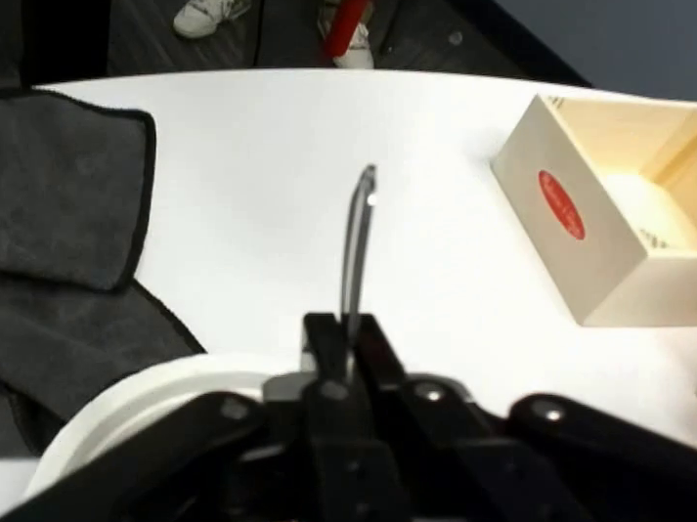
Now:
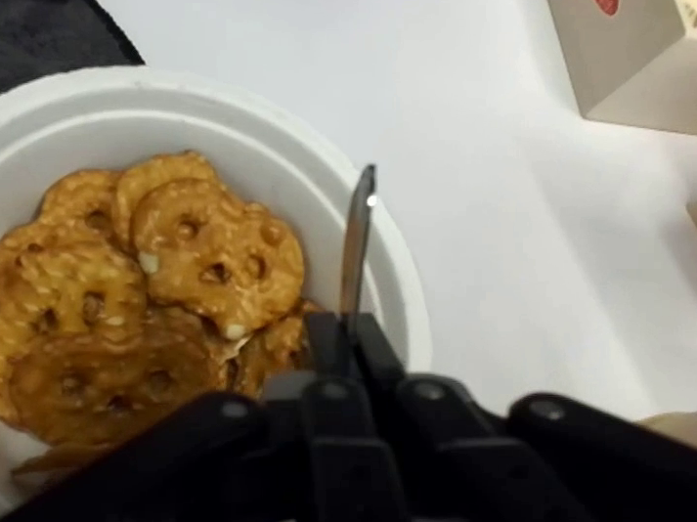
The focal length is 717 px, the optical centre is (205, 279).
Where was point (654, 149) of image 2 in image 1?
[653, 345]
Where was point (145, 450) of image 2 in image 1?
on the gripper
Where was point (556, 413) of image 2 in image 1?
on the gripper
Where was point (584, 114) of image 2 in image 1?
[580, 323]
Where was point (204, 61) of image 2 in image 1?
[243, 326]
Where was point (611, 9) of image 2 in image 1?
[580, 234]
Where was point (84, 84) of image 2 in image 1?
[159, 379]
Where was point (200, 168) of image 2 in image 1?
hidden
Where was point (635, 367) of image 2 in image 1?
out of view
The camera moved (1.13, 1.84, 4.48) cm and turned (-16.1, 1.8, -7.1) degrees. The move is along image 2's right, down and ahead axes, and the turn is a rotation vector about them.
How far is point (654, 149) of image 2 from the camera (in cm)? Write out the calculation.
Same point in image 1: (653, 345)
Lens distortion: small
Without the rotation = (653, 345) rotated by (16.1, -1.8, 7.1) degrees = (625, 196)
Disparity in y = 196 − 149 = 47 px
Pixels from centre = 196 − 279 = -83 px
Depth = (focal length × move down − pixels from centre × move ahead) ÷ disparity = (717 × 1.84 − (-83) × 4.48) ÷ 47 = (1319.28 − (-371.84)) ÷ 47 = 1691.12 ÷ 47 = 36.0 cm
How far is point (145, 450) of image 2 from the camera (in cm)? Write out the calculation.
Same point in image 1: it moves with the camera, so can't triangulate
Depth by eye ≈ 10.8 cm
